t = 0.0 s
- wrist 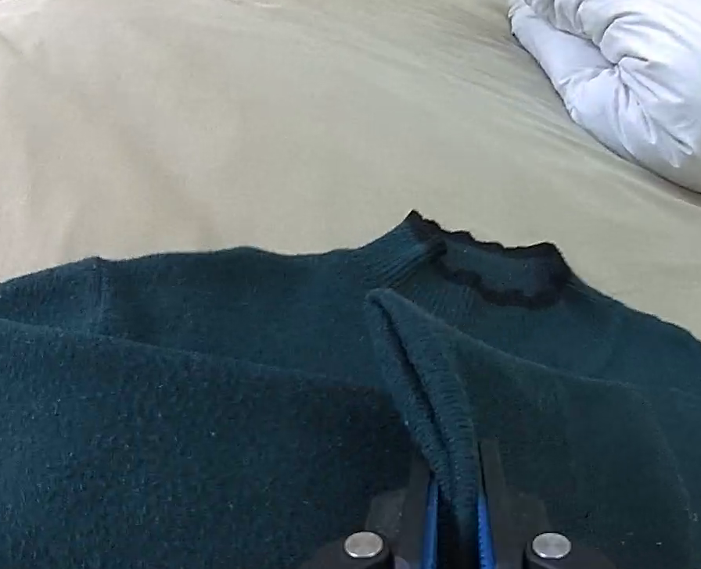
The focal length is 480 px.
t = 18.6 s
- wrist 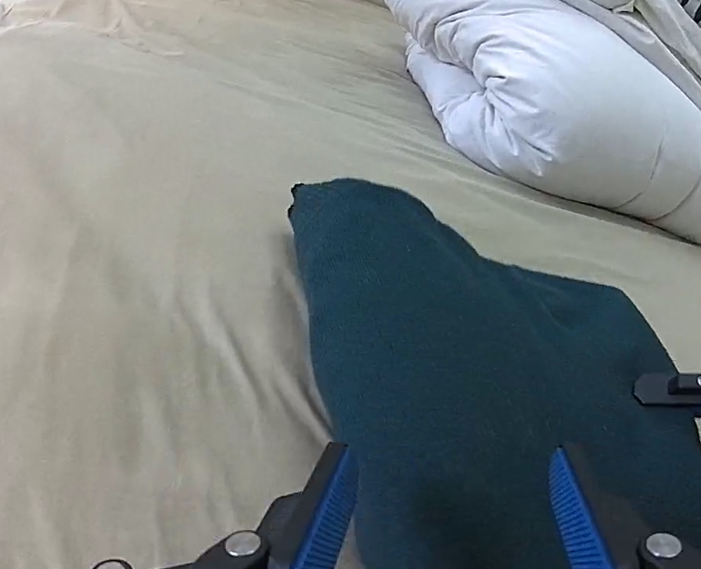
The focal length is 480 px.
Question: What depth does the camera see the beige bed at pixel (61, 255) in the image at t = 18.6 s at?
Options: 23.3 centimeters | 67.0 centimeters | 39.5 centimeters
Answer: 23.3 centimeters

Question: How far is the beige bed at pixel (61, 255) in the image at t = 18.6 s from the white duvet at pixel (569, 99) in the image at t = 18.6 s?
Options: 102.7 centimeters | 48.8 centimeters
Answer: 48.8 centimeters

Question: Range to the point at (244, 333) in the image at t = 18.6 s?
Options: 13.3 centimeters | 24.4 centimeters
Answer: 24.4 centimeters

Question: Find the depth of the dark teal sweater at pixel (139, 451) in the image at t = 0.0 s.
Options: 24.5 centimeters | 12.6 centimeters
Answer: 12.6 centimeters

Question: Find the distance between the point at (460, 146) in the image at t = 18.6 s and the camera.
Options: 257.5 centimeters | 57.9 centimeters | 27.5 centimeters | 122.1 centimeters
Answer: 57.9 centimeters

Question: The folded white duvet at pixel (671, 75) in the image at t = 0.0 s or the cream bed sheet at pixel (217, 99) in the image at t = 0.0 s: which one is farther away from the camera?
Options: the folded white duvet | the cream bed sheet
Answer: the folded white duvet

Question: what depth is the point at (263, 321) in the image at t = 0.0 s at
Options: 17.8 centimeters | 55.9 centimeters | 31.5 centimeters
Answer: 17.8 centimeters

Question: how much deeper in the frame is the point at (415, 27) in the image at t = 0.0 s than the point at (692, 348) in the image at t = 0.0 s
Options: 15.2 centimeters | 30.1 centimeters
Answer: 30.1 centimeters

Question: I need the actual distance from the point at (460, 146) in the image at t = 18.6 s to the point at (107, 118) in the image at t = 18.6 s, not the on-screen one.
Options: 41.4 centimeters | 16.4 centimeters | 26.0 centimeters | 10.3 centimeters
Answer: 41.4 centimeters

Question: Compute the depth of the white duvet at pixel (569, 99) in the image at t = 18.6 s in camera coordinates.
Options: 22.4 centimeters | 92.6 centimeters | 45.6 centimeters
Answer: 45.6 centimeters

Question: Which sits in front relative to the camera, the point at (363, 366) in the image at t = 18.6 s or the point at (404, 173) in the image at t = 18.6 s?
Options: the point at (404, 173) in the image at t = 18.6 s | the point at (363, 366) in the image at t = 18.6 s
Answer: the point at (363, 366) in the image at t = 18.6 s

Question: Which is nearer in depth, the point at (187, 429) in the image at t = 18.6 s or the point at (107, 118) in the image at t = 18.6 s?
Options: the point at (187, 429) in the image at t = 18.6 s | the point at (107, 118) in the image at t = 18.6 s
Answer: the point at (187, 429) in the image at t = 18.6 s

